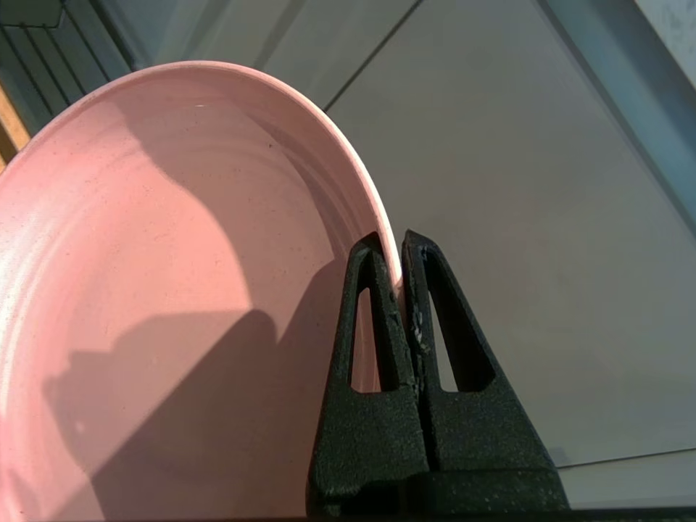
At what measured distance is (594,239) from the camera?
0.278 m

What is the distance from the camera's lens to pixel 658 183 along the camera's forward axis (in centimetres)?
24.6

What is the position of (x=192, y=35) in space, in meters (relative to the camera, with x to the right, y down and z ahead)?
(-0.120, -0.174, 0.368)

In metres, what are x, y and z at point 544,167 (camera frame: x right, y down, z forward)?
(0.118, -0.056, 0.279)

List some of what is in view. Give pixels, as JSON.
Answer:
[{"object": "pink plate", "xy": [117, 304]}]

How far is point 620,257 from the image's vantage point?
0.273 metres

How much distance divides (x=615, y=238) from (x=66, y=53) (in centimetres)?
43.4

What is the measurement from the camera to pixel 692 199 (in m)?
0.240

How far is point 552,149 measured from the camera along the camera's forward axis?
27.3cm

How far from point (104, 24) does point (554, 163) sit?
0.369m

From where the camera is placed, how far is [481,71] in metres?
0.279

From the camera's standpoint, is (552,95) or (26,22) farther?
(26,22)

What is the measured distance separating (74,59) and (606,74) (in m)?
0.395

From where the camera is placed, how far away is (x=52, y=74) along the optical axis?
0.381 m

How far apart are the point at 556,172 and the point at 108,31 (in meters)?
0.366

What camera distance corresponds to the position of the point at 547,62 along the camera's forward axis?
256 millimetres
